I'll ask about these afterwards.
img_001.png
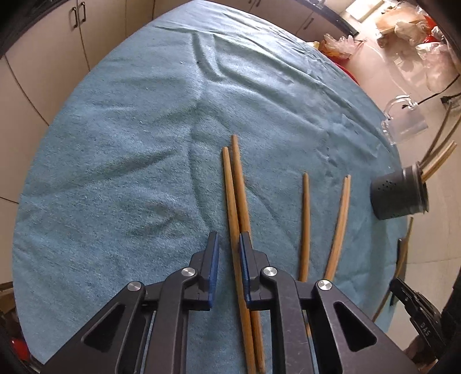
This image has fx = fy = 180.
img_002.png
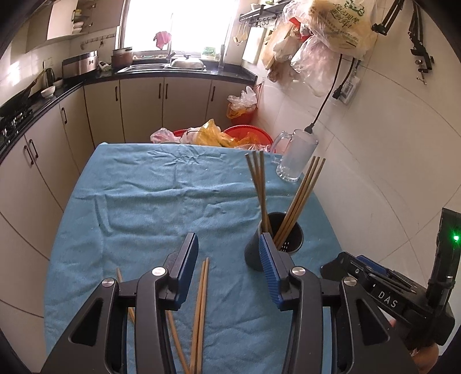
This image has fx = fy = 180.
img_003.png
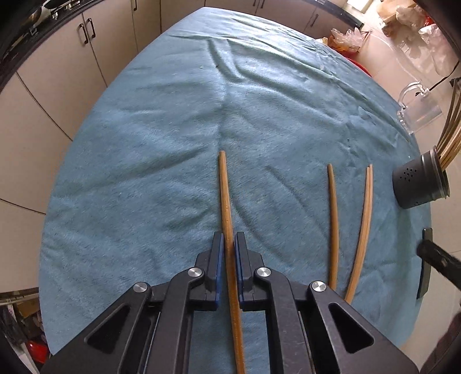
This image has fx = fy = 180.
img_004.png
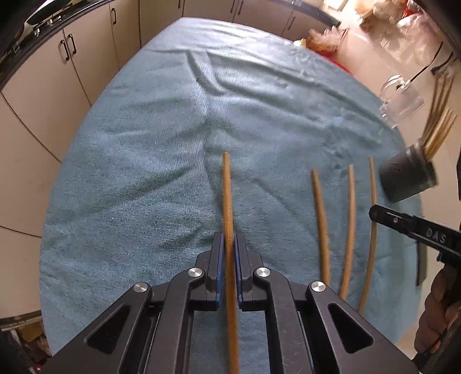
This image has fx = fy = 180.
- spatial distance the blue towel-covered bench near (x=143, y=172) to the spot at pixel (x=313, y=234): 0.16 m
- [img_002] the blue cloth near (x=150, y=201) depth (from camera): 0.37 m
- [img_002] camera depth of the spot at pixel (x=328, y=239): 0.41 m
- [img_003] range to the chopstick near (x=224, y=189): 0.14 m
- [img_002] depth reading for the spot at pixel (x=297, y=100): 0.74 m
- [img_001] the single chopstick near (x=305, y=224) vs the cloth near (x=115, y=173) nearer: the cloth
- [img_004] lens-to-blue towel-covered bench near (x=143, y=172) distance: 0.13 m
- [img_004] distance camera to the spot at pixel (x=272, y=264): 0.14 m
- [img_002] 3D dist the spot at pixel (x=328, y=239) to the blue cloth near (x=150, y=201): 0.46 m
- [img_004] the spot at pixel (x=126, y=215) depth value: 0.12 m
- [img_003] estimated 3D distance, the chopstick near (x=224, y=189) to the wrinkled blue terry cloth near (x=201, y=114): 0.08 m
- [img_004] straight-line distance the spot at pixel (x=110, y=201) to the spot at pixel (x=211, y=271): 0.10 m
